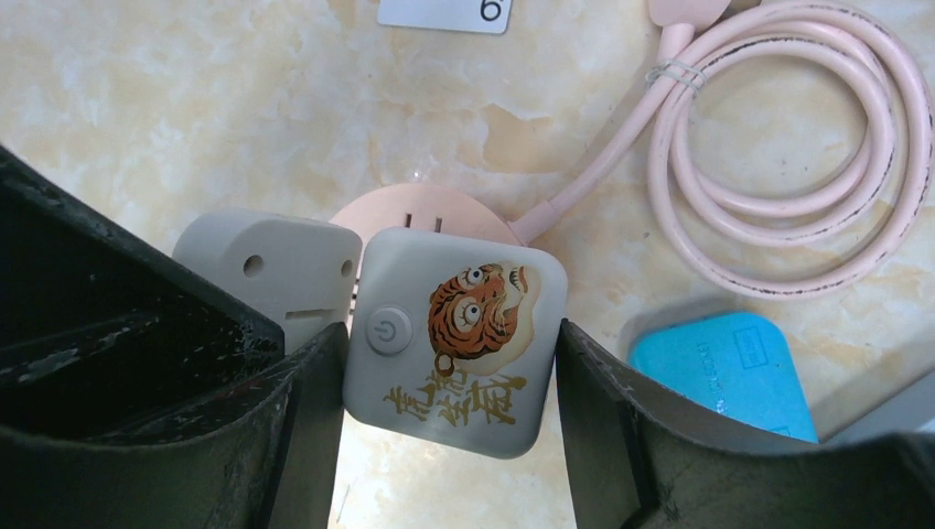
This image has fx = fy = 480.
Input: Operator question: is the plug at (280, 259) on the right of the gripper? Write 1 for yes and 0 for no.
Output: 0
